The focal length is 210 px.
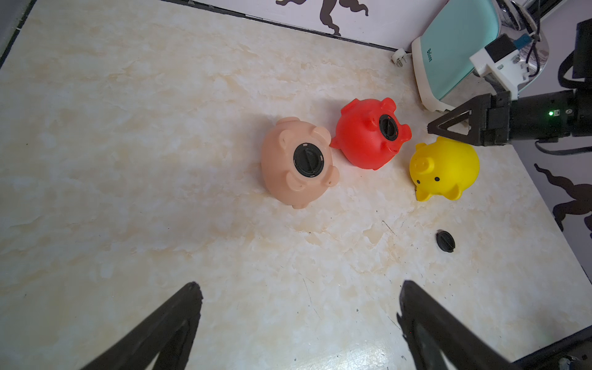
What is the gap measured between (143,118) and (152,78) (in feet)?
0.26

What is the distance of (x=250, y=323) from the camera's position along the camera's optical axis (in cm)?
26.5

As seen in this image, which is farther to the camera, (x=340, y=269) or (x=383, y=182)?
(x=383, y=182)

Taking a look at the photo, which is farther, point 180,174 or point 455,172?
point 455,172

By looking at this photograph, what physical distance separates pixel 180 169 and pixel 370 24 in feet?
2.00

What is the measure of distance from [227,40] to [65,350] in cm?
50.0

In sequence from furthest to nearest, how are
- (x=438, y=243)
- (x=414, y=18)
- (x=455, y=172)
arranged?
1. (x=414, y=18)
2. (x=438, y=243)
3. (x=455, y=172)

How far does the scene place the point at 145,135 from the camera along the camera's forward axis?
0.32m

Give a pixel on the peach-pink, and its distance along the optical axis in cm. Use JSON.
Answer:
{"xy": [298, 163], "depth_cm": 26.3}

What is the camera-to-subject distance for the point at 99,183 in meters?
0.28

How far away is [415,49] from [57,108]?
0.80 meters

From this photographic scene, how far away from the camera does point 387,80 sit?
54.8 centimetres

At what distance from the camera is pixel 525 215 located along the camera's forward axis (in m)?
0.50

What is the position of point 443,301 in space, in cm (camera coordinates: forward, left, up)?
(35.3, -24.6, -19.9)

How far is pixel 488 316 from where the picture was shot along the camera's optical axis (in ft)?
1.21

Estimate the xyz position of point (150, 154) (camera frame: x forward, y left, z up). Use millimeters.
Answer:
(307, 221, 32)

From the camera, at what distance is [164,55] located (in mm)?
380

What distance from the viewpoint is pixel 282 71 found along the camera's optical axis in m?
0.45
